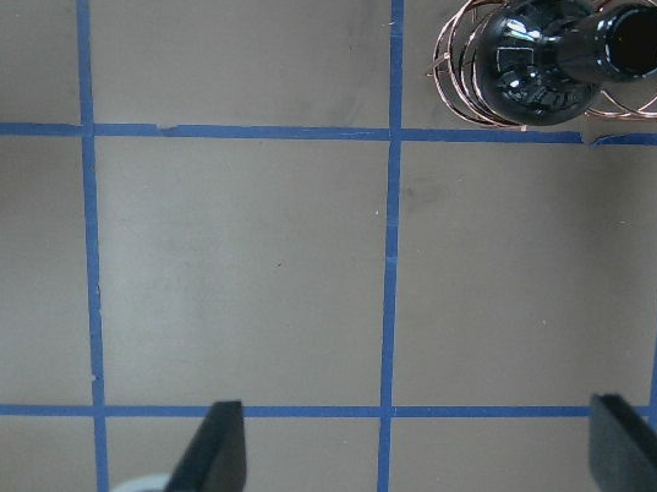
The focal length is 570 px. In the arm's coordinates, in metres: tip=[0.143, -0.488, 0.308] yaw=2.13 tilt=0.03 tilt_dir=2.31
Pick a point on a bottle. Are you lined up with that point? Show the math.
Bottle: at (546, 53)
Where the gripper would land: (375, 238)
Error right in the image ~ 0.076 m
Error up in the image ~ 0.118 m
Image right, in the arm's axes = (cos(yaw), sin(yaw)) = (cos(2.13), sin(2.13)) = (-0.531, 0.848)
Image up, in the arm's axes = (-sin(yaw), cos(yaw)) = (-0.848, -0.531)
Move = error right * image right + error up * image up = 0.076 * (-0.531, 0.848) + 0.118 * (-0.848, -0.531) = (-0.140, 0.002) m
Target = tip + move = (0.143, -0.488) + (-0.140, 0.002) = (0.003, -0.486) m
Length of the move = sqrt((-0.140)**2 + 0.002**2) = 0.140 m
Lined up (within 0.02 m)? 0.140 >= 0.02, so no
